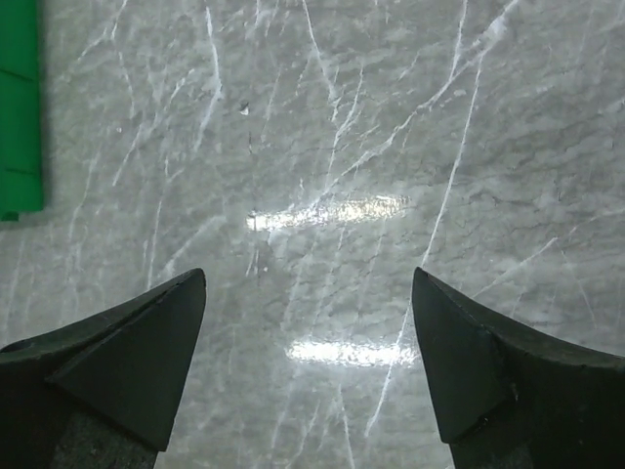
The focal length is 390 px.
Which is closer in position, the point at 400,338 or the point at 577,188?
the point at 577,188

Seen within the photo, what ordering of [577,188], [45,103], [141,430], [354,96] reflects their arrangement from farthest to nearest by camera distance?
[45,103] > [354,96] > [577,188] > [141,430]

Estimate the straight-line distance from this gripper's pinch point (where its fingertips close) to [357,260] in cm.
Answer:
19.2

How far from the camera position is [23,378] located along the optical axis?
6.0 centimetres

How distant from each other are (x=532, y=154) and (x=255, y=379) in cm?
31.5

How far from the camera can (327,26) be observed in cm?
35.2

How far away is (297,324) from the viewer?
14.14 inches

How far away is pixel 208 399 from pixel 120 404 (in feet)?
1.130

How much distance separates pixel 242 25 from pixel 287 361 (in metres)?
0.336

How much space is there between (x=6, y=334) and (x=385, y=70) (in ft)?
1.987

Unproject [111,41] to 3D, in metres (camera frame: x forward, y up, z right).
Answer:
(0.460, 0.232, -0.253)

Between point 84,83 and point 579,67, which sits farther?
point 84,83

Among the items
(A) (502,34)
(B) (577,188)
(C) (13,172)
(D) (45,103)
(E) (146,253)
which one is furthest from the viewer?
(D) (45,103)

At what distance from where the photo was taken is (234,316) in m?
0.386

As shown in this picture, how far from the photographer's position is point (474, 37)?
0.303 meters

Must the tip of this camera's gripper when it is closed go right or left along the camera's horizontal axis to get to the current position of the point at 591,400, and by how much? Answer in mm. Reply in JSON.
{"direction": "right", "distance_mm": 41}

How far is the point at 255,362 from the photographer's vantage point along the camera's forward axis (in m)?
0.377

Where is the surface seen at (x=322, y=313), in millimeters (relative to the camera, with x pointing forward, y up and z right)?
(349, -73, 2)

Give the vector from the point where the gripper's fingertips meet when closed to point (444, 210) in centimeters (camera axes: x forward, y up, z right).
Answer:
(16.1, 3.6, 10.6)

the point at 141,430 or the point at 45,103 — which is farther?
the point at 45,103

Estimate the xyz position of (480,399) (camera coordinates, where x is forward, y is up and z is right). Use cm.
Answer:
(8.5, -3.7, 3.6)

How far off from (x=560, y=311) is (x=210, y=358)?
0.322 metres

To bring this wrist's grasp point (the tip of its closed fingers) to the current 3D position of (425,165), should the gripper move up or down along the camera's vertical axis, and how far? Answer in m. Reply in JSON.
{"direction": "up", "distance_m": 0.074}

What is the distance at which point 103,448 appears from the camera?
8.2 centimetres

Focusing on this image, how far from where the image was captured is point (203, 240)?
1.321 ft

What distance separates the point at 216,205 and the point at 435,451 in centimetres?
30.1

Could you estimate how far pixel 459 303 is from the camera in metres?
0.107
